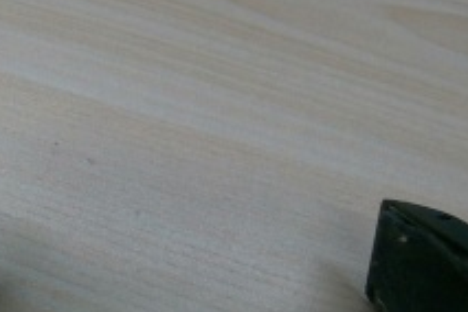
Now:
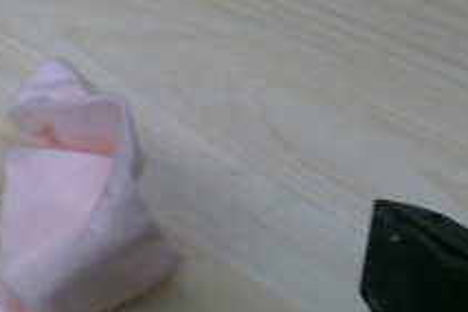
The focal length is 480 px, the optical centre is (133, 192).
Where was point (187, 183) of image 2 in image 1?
out of view
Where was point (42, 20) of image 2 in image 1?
out of view
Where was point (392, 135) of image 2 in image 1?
out of view
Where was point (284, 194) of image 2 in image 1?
out of view
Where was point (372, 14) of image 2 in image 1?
out of view
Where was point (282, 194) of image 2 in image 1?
out of view
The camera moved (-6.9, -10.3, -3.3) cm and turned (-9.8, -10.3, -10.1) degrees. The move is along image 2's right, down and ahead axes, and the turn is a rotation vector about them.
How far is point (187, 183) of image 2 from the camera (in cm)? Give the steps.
Same point in image 1: out of view, so can't triangulate
Estimated depth ~ 18.4 cm
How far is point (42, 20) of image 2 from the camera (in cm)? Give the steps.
Same point in image 1: out of view, so can't triangulate
Estimated depth ~ 21.3 cm
